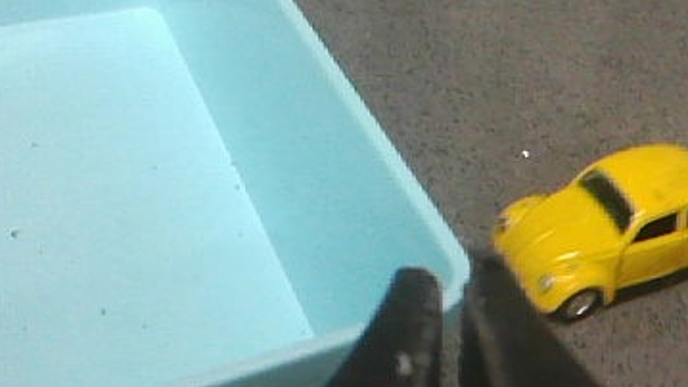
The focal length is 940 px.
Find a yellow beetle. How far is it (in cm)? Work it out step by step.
Pixel: (650, 211)
Endpoints: (603, 159), (644, 280)
Span in the image = √((644 - 603)² + (280 - 159)²) = 128 px
Actual span ≈ 4.7 cm
Distance from the camera = focal length · actual span / span in the image = 940 · 4.7 / 128 = 34.5 cm
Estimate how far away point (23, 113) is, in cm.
39.2
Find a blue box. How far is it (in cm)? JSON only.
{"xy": [127, 215], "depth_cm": 35.3}
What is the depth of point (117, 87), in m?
0.412
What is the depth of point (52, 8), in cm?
44.1
